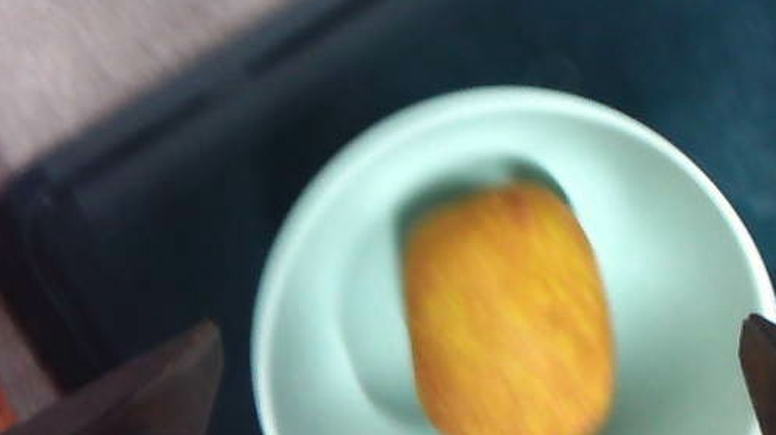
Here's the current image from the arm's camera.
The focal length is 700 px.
* **jaw tip to the mint-green bowl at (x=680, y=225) distance:** 3.2 in.
* **forward reach from fingertips to the brown-orange fruit:** 2.0 in.
* **the brown-orange fruit left/right from fingers:** Right by 0.2 in.
